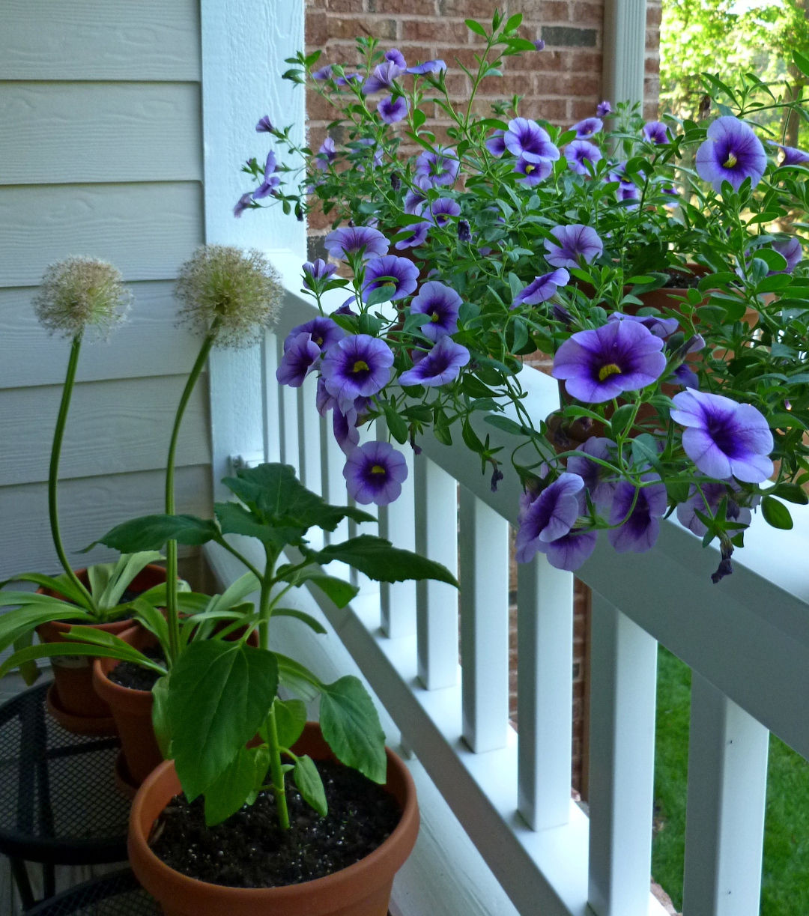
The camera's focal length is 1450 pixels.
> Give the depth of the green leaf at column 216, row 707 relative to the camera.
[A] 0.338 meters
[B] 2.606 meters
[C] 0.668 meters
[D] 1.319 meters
[D] 1.319 meters
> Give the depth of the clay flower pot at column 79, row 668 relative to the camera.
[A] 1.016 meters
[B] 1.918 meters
[B] 1.918 meters
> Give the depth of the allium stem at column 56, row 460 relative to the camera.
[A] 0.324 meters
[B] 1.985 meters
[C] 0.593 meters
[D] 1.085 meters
[B] 1.985 meters
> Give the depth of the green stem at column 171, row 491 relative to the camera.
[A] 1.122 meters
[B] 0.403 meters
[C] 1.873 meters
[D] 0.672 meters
[C] 1.873 meters
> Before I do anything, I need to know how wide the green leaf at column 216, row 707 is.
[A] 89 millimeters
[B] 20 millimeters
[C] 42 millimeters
[A] 89 millimeters
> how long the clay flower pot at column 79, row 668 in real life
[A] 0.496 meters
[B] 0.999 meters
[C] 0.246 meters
[C] 0.246 meters
